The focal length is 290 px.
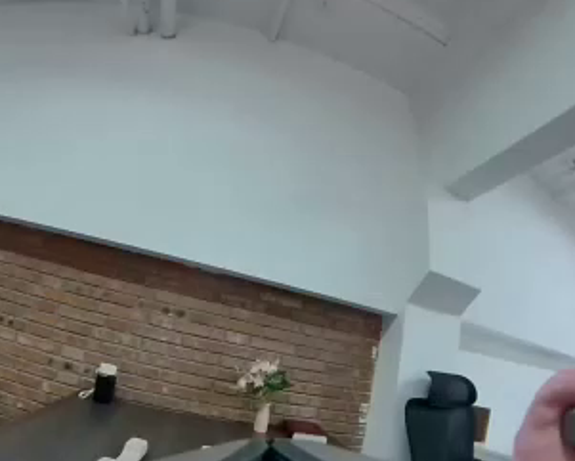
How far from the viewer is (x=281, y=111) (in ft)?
5.41

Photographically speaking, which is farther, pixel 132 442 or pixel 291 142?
pixel 291 142

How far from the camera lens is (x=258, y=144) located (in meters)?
1.52

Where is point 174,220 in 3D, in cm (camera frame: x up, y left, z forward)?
(5.4, 49.9, 123.7)

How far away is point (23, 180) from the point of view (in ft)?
3.53

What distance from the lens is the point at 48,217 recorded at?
106.2 centimetres

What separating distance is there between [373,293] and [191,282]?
0.91 metres

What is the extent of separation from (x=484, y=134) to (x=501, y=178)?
0.24m

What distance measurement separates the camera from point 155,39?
1604 millimetres

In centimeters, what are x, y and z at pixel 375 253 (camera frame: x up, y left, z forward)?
(-11.3, -46.8, 150.9)

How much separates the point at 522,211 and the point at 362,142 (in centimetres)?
170.7

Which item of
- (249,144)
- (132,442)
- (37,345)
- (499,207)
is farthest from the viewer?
(499,207)

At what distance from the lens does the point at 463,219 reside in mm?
1530

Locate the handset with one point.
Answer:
(121,460)

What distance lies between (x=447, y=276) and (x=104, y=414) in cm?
163.0

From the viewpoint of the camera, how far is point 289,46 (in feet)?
6.26

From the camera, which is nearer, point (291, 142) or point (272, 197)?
point (272, 197)

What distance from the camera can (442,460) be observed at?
97.4cm
